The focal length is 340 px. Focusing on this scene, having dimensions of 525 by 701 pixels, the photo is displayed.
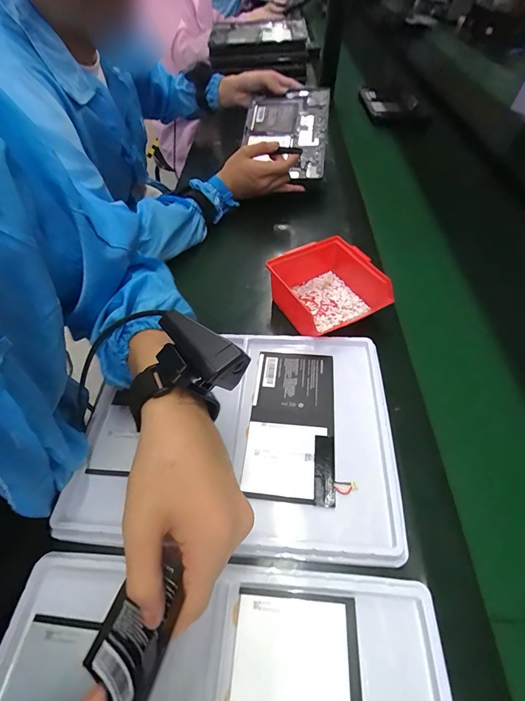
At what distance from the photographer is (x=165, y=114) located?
84.4cm

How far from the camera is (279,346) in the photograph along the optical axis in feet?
1.43

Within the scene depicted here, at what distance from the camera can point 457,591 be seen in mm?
288

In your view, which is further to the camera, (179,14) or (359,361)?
(179,14)

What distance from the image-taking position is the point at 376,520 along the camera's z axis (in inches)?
11.94

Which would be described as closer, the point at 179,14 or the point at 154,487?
the point at 154,487

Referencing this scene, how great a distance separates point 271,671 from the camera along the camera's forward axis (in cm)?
29.0

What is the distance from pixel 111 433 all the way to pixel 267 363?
194 mm

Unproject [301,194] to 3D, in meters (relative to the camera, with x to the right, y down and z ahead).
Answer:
(0.073, -0.295, 0.645)

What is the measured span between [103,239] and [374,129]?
96.5 cm

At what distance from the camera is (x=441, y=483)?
353 millimetres

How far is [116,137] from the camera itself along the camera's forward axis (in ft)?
2.05

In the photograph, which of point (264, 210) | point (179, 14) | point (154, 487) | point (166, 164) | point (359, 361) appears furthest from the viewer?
point (166, 164)

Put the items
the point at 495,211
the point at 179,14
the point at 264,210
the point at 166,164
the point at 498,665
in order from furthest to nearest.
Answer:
the point at 166,164 → the point at 179,14 → the point at 495,211 → the point at 264,210 → the point at 498,665

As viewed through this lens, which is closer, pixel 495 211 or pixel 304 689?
pixel 304 689

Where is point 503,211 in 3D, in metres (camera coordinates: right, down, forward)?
(0.565, -0.327, 0.801)

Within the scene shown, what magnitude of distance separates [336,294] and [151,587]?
41.0 cm

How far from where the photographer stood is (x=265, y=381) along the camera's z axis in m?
0.40

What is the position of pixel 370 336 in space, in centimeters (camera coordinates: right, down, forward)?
(13.5, -1.7, 42.6)

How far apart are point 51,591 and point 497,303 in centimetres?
125.2

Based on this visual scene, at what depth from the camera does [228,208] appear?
63.8 centimetres

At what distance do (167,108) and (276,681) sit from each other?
1.05 metres

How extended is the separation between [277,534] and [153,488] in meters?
0.15
